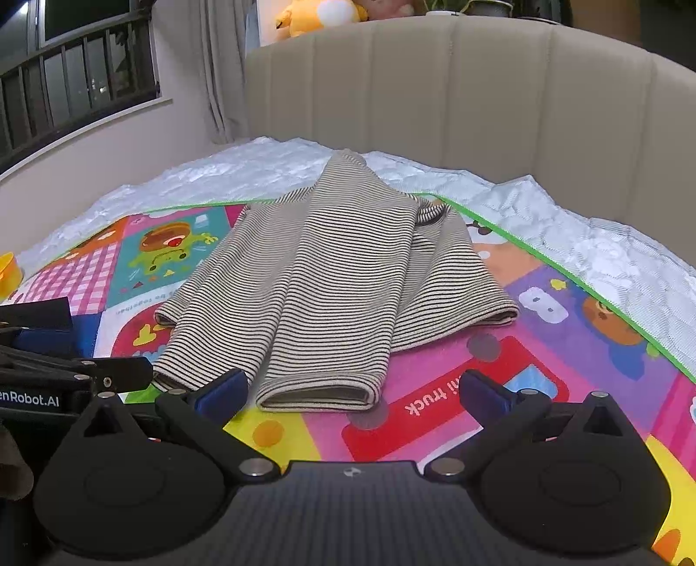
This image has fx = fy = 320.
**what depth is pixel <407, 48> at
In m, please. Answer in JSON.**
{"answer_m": 0.503}

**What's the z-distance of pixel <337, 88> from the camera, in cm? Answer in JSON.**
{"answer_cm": 65.7}

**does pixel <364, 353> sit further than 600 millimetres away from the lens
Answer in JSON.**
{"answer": false}

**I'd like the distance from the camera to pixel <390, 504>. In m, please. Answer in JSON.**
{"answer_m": 0.046}

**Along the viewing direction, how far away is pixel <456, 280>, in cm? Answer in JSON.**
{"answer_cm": 27.4}

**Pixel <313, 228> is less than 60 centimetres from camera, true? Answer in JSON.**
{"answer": true}

